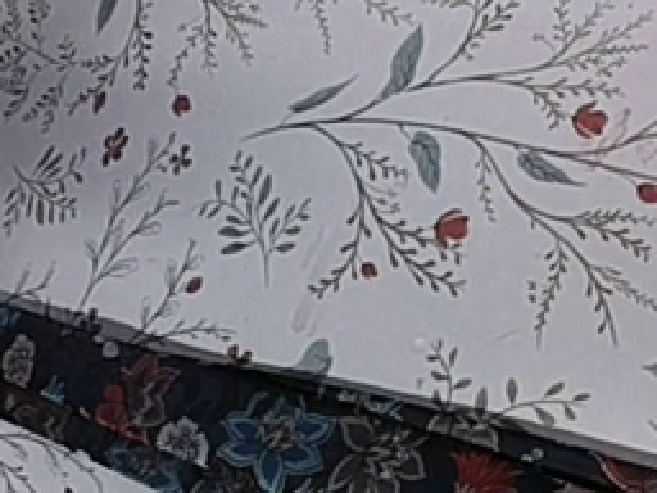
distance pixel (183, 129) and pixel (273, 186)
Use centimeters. 6.1
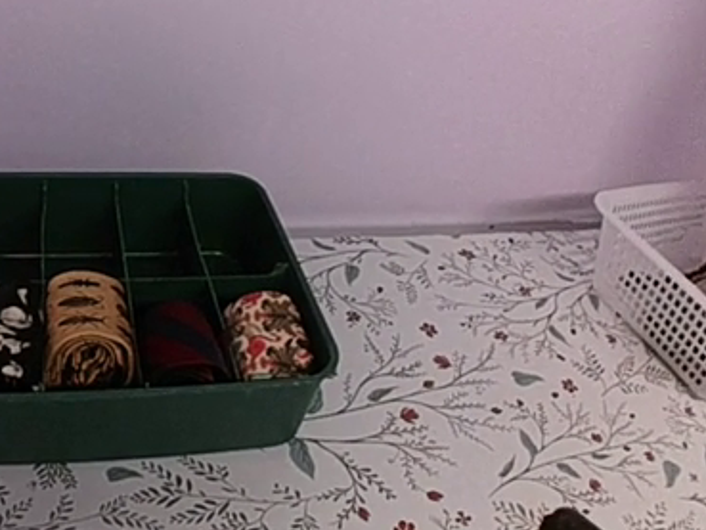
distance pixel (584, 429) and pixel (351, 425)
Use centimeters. 21.0
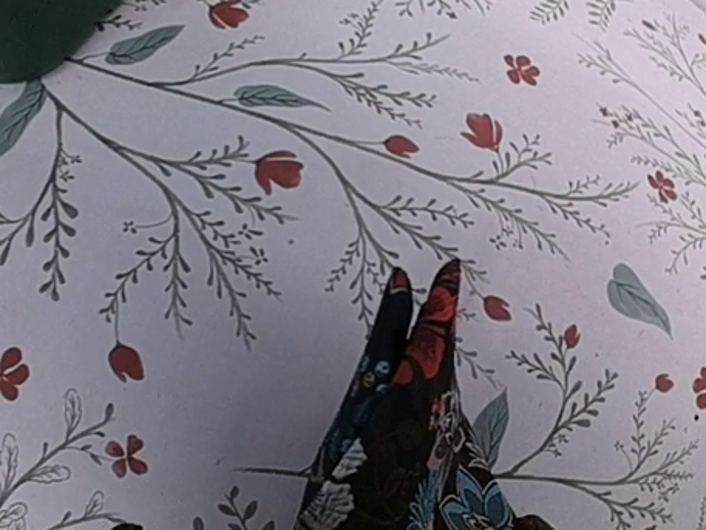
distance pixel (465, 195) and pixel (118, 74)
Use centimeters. 12.9
